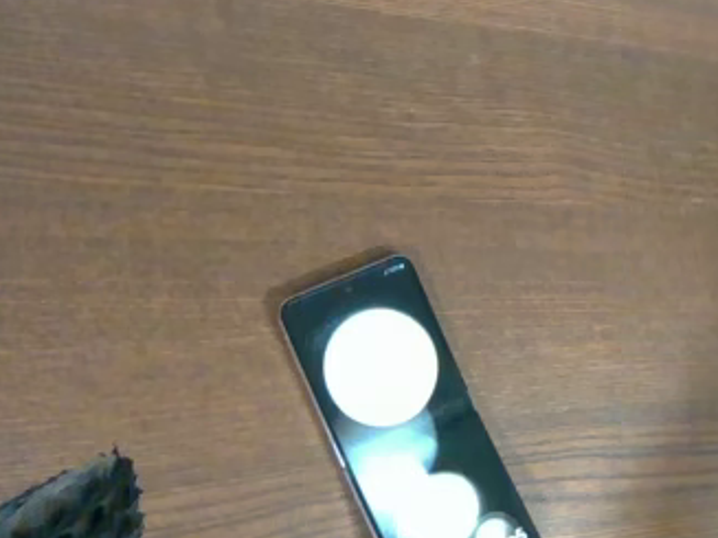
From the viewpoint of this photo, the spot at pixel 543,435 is 367 mm away.
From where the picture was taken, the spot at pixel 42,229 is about 336 mm away.
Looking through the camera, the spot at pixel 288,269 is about 355 mm away.
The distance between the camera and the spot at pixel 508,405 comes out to 367 mm.
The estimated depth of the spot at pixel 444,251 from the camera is 375 mm.
